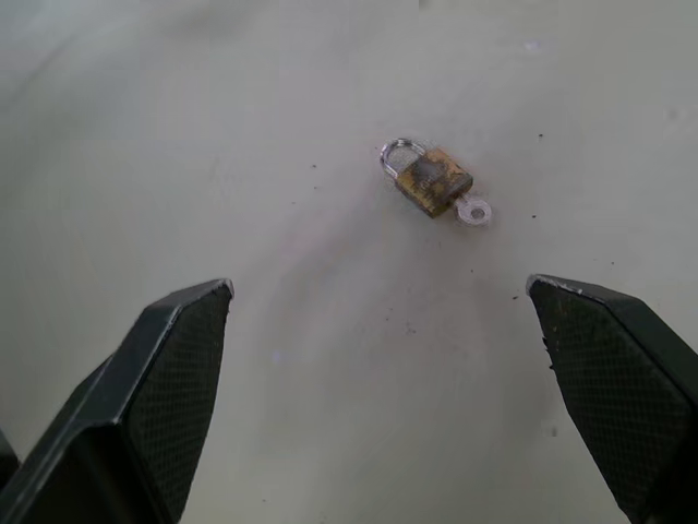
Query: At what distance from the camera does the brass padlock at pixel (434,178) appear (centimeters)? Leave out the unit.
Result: 17
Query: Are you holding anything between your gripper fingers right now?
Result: No, my gripper is empty.
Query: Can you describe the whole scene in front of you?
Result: My two dark gripper fingers reach in from the lower left and lower right, with textured inner faces. Beyond them, a small padlock with a tarnished brass body, a silvery shackle and a key lies on a pale, smooth surface. The surface has a few dark specks and soft shadows on it.
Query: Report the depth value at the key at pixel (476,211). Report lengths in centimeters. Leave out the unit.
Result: 17
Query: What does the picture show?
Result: A small, worn brass padlock with a key in it lies on a pale surface in front of two dark gripper fingers.
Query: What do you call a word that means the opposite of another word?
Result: An antonym
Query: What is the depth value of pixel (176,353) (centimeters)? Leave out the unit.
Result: 7
